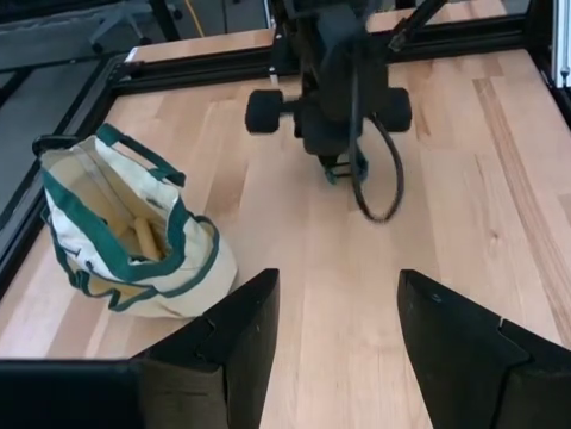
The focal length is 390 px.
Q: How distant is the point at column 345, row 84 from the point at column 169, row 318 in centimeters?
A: approx. 30.4 cm
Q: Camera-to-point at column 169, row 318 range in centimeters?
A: approx. 42.6 cm
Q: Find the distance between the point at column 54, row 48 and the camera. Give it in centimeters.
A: approx. 302.1 cm
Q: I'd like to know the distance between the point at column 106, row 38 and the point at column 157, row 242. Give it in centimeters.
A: approx. 313.3 cm
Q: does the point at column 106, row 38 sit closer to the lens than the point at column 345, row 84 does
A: no
